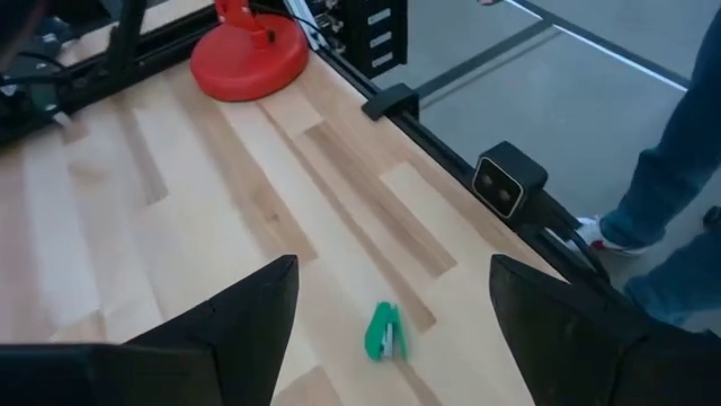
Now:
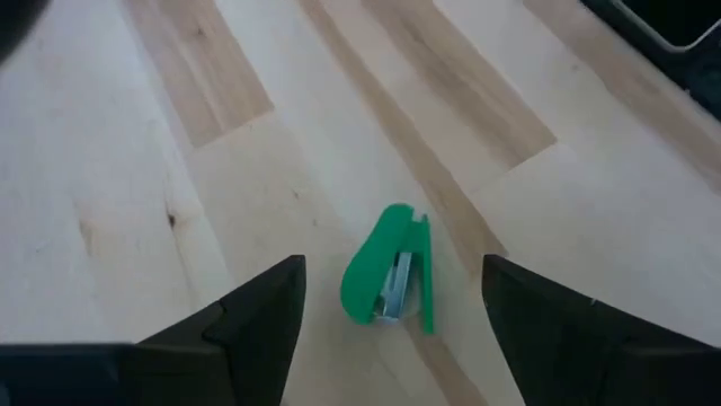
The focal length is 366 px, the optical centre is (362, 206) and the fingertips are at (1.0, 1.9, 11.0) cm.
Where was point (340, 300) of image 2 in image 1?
[364, 348]
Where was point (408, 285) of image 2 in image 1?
[393, 338]
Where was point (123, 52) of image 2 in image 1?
[235, 227]
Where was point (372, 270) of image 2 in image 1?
[376, 332]
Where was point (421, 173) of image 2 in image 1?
[393, 284]
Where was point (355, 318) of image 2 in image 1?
[372, 357]
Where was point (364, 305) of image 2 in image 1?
[375, 350]
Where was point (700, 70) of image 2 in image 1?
[518, 224]
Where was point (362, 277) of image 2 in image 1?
[372, 337]
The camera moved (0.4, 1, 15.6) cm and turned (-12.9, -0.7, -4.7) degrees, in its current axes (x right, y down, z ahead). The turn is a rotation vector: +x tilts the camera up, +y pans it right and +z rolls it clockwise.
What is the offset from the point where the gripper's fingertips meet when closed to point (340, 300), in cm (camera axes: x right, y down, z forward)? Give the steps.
In image 1: (364, 348)
Lens distortion: small
Corrected for the turn = (364, 348) rotated by (12.9, 0.7, 4.7) degrees = (361, 259)
Shift in y = 259 − 300 = -41 px
Pixels from centre = 259 − 206 = 53 px
Depth = (focal length × move down − pixels from centre × move ahead) ÷ shift = (366 × 1 − 53 × 15.6) ÷ (-41) = (366 − 826.8) ÷ (-41) = -460.8 ÷ (-41) = 11.2 cm
Right of the camera = (x − centre x) × depth ÷ focal length = (340 − 362) × 11.2 ÷ 366 = -0.7 cm
Down from the camera = (y − centre y) × depth ÷ focal length = (300 − 206) × 11.2 ÷ 366 = 2.9 cm
From the fingertips = (right, down, depth) − fingertips = (-0.7, 2.9, 11.2) − (1.0, 1.9, 11.0) = (-1.7, 1.0, 0.2) cm
Would closing now pinch that exact spot? yes
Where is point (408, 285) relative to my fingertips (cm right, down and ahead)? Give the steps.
In image 1: (393, 338)
Lens distortion: small
Corrected for the turn = (393, 338) rotated by (12.9, 0.7, 4.7) degrees = (389, 253)
Shift in y = 253 − 285 = -32 px
Pixels from centre = 253 − 206 = 47 px
Depth = (focal length × move down − pixels from centre × move ahead) ÷ shift = (366 × 1 − 47 × 15.6) ÷ (-32) = (366 − 733.2) ÷ (-32) = -367.2 ÷ (-32) = 11.5 cm
Right of the camera = (x − centre x) × depth ÷ focal length = (408 − 362) × 11.5 ÷ 366 = 1.4 cm
Down from the camera = (y − centre y) × depth ÷ focal length = (285 − 206) × 11.5 ÷ 366 = 2.5 cm
From the fingertips = (right, down, depth) − fingertips = (1.4, 2.5, 11.5) − (1.0, 1.9, 11.0) = (0.4, 0.6, 0.5) cm
Would closing now pinch that exact spot? yes
